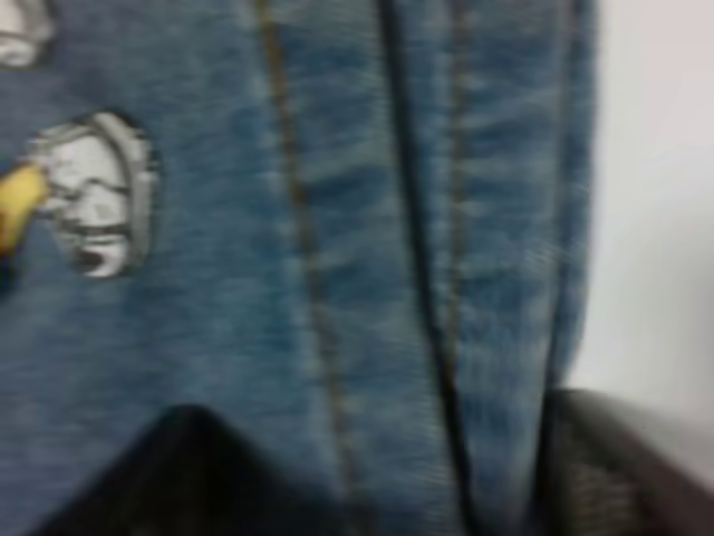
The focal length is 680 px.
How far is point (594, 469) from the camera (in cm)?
9.7
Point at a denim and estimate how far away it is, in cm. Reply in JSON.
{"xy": [271, 312], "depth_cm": 10.8}
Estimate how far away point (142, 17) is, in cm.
10.1
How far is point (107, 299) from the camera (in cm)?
11.1
